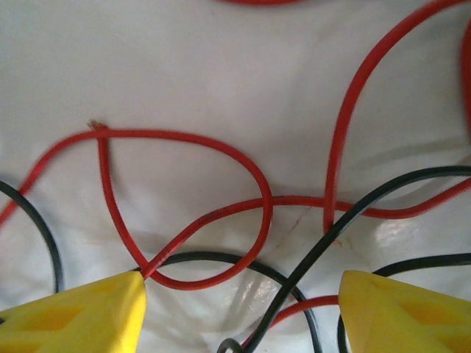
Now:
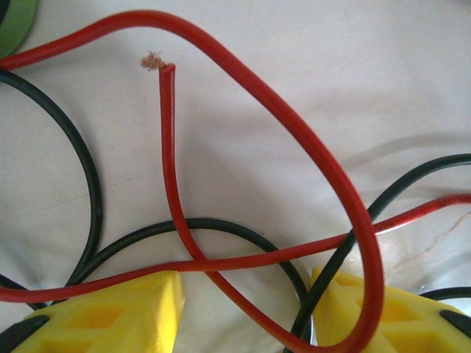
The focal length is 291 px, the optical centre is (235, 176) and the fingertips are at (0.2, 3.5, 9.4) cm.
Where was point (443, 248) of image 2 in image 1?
[293, 244]
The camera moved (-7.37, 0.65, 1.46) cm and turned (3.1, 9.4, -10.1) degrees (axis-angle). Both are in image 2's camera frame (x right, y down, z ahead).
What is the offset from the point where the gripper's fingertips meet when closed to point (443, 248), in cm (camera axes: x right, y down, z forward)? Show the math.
Match in image 1: (293, 244)
Lens distortion: small
Corrected for the turn = (293, 244) rotated by (-3.1, -9.4, 10.1) degrees = (231, 265)
Shift in x = 231 - 443 = -212 px
Pixels from centre = 231 - 235 = -4 px
Depth = (focal length · move right - pixels from centre · move ahead) / shift = (291 · (-7.37) - (-4) · 1.46) / (-212) = (-2144.67 - (-5.84)) / (-212) = -2138.83 / (-212) = 10.1 cm
Right of the camera = (x - centre x) · depth / focal length = (443 - 235) · 10.1 / 291 = 7.2 cm
Down from the camera = (y - centre y) · depth / focal length = (248 - 176) · 10.1 / 291 = 2.5 cm
From the fingertips = (right, down, depth) - fingertips = (7.2, 2.5, 10.1) - (0.2, 3.5, 9.4) = (7.0, -1.0, 0.7) cm
Between the fingers? no
